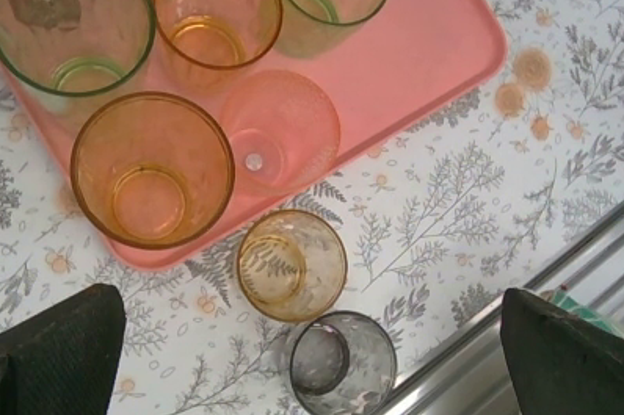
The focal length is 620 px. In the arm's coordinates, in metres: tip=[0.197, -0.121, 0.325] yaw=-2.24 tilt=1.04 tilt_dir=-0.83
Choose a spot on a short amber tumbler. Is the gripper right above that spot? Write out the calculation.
Short amber tumbler: pixel (293, 265)
Going straight down, the gripper lands at: (203, 310)
Offset right in the picture ≈ 0.068 m
Offset up in the picture ≈ 0.035 m
Picture right, in the arm's axes = (cos(yaw), sin(yaw)) = (cos(-2.24), sin(-2.24)) = (-0.620, -0.784)
Picture up, in the arm's axes = (-sin(yaw), cos(yaw)) = (0.784, -0.620)
Move = offset right * picture right + offset up * picture up = 0.068 * (-0.620, -0.784) + 0.035 * (0.784, -0.620) = (-0.015, -0.075) m
New position = tip + move = (0.197, -0.121) + (-0.015, -0.075) = (0.182, -0.196) m
Distance to move = sqrt((-0.015)^2 + (-0.075)^2) = 0.076 m
Lined up (within 0.02 m)? 0.076 >= 0.02, so no
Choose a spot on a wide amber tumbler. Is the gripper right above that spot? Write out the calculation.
Wide amber tumbler: pixel (151, 171)
Going straight down, the gripper lands at: (203, 310)
Offset right in the picture ≈ -0.041 m
Offset up in the picture ≈ 0.100 m
Picture right, in the arm's axes = (cos(yaw), sin(yaw)) = (cos(-2.24), sin(-2.24)) = (-0.620, -0.784)
Picture up, in the arm's axes = (-sin(yaw), cos(yaw)) = (0.784, -0.620)
Move = offset right * picture right + offset up * picture up = -0.041 * (-0.620, -0.784) + 0.100 * (0.784, -0.620) = (0.104, -0.030) m
New position = tip + move = (0.197, -0.121) + (0.104, -0.030) = (0.301, -0.151) m
Distance to move = sqrt(0.104^2 + (-0.030)^2) = 0.108 m
Lined up (within 0.02 m)? 0.108 >= 0.02, so no
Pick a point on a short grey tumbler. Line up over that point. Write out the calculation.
Short grey tumbler: pixel (344, 367)
Going straight down, the gripper lands at: (203, 310)
Offset right in the picture ≈ 0.103 m
Offset up in the picture ≈ -0.041 m
Picture right, in the arm's axes = (cos(yaw), sin(yaw)) = (cos(-2.24), sin(-2.24)) = (-0.620, -0.784)
Picture up, in the arm's axes = (-sin(yaw), cos(yaw)) = (0.784, -0.620)
Move = offset right * picture right + offset up * picture up = 0.103 * (-0.620, -0.784) + (-0.041) * (0.784, -0.620) = (-0.096, -0.055) m
New position = tip + move = (0.197, -0.121) + (-0.096, -0.055) = (0.101, -0.176) m
Distance to move = sqrt((-0.096)^2 + (-0.055)^2) = 0.111 m
Lined up to begin with (within 0.02 m)? 0.111 >= 0.02, so no
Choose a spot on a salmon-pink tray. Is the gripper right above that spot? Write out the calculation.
Salmon-pink tray: pixel (435, 49)
Going straight down, the gripper lands at: (203, 310)
Offset right in the picture ≈ 0.192 m
Offset up in the picture ≈ 0.225 m
Picture right, in the arm's axes = (cos(yaw), sin(yaw)) = (cos(-2.24), sin(-2.24)) = (-0.620, -0.784)
Picture up, in the arm's axes = (-sin(yaw), cos(yaw)) = (0.784, -0.620)
Move = offset right * picture right + offset up * picture up = 0.192 * (-0.620, -0.784) + 0.225 * (0.784, -0.620) = (0.057, -0.290) m
New position = tip + move = (0.197, -0.121) + (0.057, -0.290) = (0.254, -0.411) m
Distance to move = sqrt(0.057^2 + (-0.290)^2) = 0.296 m
Lined up (within 0.02 m)? 0.296 >= 0.02, so no
